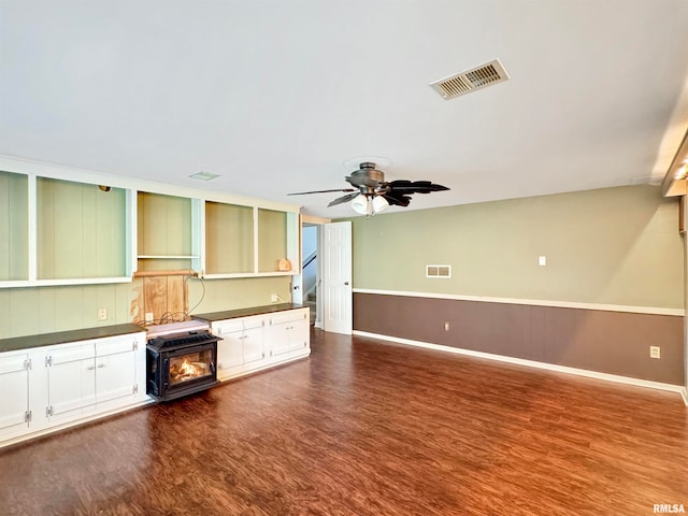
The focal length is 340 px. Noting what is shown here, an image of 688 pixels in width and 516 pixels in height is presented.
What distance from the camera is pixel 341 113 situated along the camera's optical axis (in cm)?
219

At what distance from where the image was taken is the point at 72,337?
3.24 meters

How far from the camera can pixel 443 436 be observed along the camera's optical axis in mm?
2945

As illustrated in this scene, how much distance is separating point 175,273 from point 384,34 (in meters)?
3.79

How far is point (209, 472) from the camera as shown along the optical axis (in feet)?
8.11

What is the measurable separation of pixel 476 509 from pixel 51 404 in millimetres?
3545

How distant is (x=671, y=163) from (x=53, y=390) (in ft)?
19.8

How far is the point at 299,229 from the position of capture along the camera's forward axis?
5734 mm

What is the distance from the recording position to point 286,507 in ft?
6.97

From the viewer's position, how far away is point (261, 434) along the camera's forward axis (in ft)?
9.83

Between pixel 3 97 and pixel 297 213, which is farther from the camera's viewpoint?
pixel 297 213

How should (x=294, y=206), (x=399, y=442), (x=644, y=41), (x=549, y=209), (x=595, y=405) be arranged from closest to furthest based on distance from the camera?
(x=644, y=41) < (x=399, y=442) < (x=595, y=405) < (x=549, y=209) < (x=294, y=206)

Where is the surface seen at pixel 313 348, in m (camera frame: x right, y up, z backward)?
(-0.52, -1.56, -5.84)

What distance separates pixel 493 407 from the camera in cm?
351

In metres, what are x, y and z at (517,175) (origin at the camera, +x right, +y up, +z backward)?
(1.92, 0.91, -3.77)

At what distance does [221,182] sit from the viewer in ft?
13.3

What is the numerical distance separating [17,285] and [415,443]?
3.76m

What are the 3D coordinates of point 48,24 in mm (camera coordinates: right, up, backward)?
(-1179, 934, -1362)

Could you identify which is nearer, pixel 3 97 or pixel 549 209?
pixel 3 97

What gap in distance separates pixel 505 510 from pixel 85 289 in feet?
13.8

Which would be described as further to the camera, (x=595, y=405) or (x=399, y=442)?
(x=595, y=405)

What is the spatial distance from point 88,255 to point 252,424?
2.50 m

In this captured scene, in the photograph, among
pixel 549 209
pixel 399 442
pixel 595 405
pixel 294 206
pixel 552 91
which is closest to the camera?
pixel 552 91
